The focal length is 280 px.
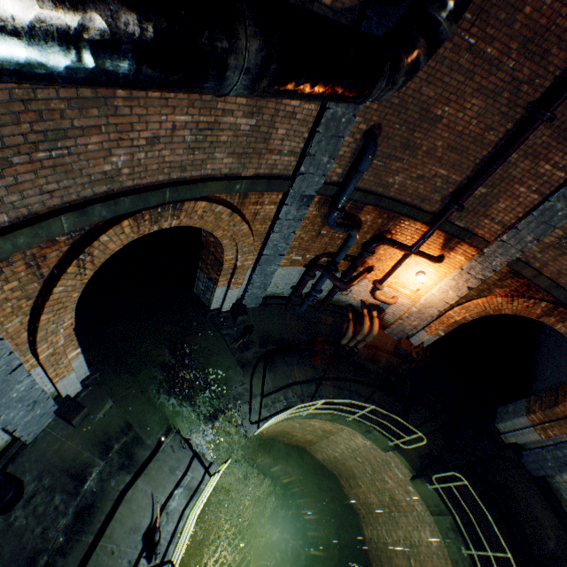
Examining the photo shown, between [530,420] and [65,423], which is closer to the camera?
[65,423]

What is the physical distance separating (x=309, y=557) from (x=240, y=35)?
1978 cm

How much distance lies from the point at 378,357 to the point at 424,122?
725 centimetres

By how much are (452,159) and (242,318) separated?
6.49 m

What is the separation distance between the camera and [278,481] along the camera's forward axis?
51.8ft

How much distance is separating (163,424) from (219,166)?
585 centimetres

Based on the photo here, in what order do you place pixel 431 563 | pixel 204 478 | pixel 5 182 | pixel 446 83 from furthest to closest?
pixel 431 563
pixel 204 478
pixel 446 83
pixel 5 182

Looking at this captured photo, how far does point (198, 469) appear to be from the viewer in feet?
20.6

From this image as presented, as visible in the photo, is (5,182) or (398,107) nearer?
(5,182)

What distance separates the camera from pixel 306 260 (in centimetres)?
806

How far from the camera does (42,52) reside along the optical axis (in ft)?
3.90

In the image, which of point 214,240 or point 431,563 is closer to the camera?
point 214,240

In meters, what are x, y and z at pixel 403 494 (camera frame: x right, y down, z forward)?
(3.88, 6.84, 9.17)

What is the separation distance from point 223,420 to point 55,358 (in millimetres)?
4217

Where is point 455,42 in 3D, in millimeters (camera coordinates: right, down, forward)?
(2714, -3802, 4465)

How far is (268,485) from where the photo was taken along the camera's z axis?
15742 millimetres

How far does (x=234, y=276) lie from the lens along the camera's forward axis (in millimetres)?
7344

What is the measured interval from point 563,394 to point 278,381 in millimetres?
8224

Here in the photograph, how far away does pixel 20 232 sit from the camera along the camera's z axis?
2.95m

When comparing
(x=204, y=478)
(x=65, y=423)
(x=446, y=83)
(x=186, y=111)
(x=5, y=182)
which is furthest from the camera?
(x=204, y=478)

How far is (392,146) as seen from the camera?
571 centimetres

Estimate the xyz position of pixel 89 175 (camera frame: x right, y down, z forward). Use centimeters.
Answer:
(-225, -124, 328)

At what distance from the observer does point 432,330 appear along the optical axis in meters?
9.48
